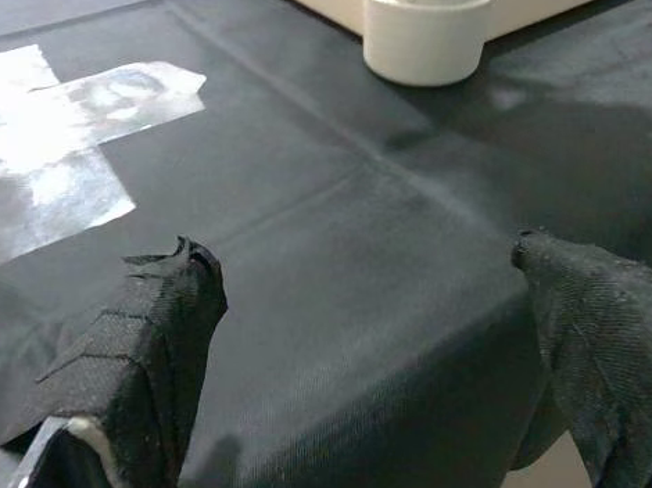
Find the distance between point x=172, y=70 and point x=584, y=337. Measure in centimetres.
The Euclidean distance from point x=172, y=70 to point x=584, y=337 measures 21.7 centimetres.
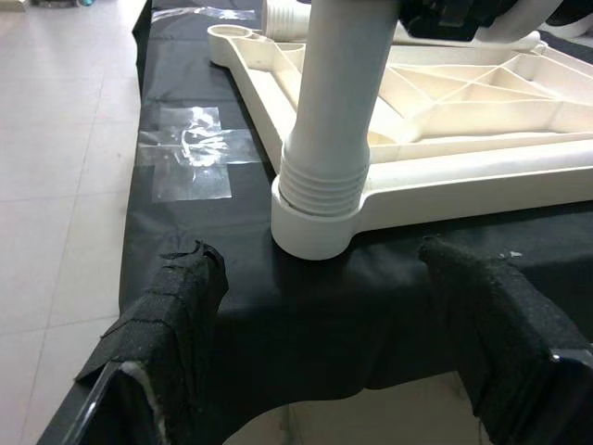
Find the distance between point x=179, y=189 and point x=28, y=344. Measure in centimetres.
The Euclidean distance from point x=179, y=189 to point x=28, y=344 measures 84.9 centimetres.
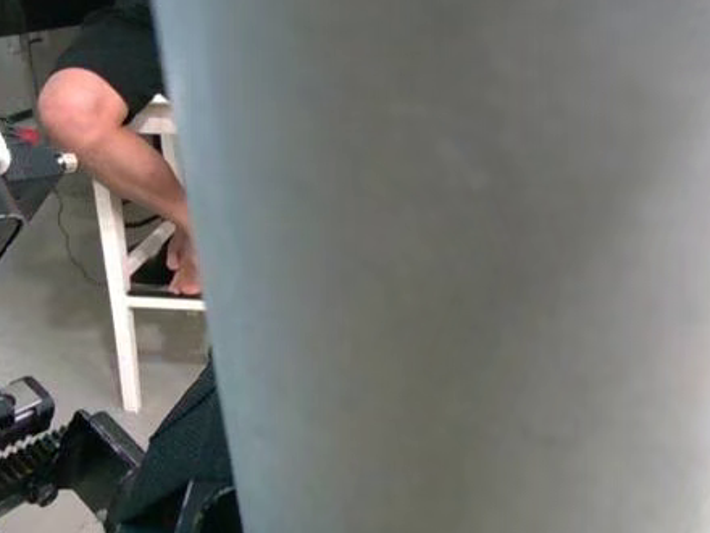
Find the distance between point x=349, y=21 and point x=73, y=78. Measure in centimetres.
The Euclidean distance from point x=349, y=21 to point x=73, y=78 measures 105.8 centimetres.
